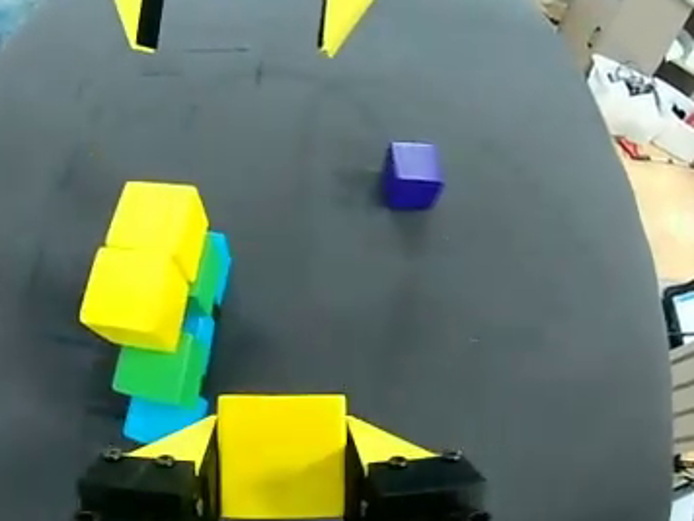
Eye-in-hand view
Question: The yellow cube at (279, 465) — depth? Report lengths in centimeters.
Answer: 8.8 cm

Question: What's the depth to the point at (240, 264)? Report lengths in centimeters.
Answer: 23.3 cm

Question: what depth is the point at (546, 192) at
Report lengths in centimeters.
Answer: 28.9 cm

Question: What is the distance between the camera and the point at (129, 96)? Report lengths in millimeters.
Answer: 286 mm

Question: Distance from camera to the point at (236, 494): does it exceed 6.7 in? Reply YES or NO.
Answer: NO

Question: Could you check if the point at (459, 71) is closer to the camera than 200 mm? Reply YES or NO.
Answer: NO

